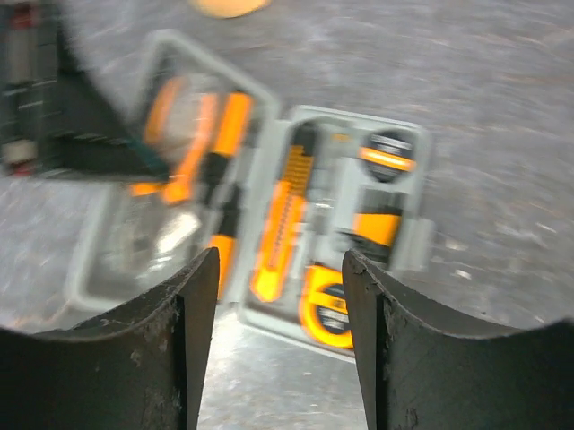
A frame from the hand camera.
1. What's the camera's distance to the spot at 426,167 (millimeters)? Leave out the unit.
309
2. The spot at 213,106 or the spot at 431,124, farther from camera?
spot at 431,124
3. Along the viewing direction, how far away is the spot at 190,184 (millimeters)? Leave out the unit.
256
